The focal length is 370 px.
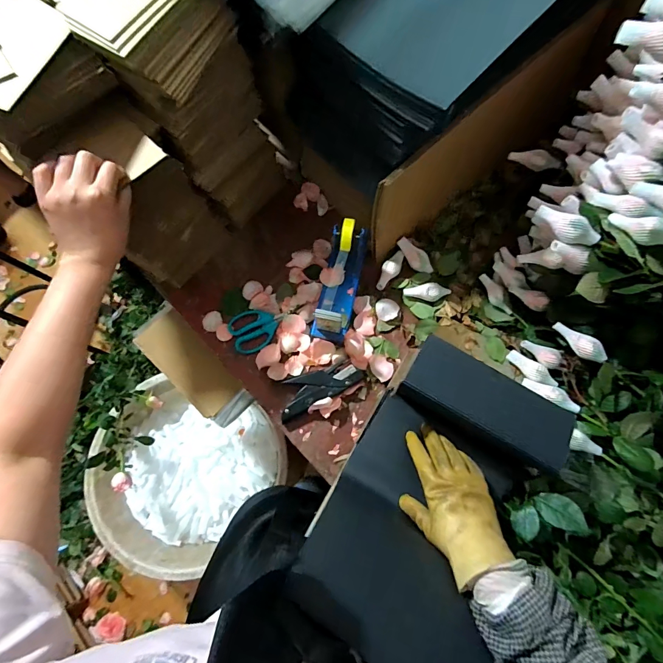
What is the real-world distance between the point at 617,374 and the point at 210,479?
42.68 inches

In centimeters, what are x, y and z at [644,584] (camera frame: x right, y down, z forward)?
(45.1, 36.5, 53.9)

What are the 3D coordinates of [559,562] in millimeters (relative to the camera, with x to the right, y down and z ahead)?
(311, 316, 511)

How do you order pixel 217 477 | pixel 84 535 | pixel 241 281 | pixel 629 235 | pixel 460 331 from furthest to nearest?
pixel 84 535 > pixel 217 477 > pixel 241 281 > pixel 460 331 > pixel 629 235

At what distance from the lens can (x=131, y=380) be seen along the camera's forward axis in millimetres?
1232

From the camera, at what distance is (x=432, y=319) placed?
67.1 cm

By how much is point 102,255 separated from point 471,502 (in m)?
0.532

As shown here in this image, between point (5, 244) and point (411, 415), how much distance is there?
6.836 feet

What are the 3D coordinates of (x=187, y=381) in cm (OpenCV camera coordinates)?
(-29.0, 10.0, 75.5)

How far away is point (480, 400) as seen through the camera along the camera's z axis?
484 mm

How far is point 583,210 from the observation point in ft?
1.687

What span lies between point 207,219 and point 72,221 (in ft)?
0.887

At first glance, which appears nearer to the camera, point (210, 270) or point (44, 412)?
point (44, 412)

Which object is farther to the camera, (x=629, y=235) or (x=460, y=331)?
(x=460, y=331)

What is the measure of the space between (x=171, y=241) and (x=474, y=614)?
2.141 ft

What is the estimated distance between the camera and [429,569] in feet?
1.348

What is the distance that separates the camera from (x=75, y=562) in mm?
1346

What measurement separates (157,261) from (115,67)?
0.889ft

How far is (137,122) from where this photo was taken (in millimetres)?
482

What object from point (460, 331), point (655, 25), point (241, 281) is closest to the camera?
point (655, 25)

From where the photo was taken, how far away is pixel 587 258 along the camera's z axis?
50.1cm

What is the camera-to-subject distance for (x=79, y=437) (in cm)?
132.3

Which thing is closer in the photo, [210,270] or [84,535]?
[210,270]
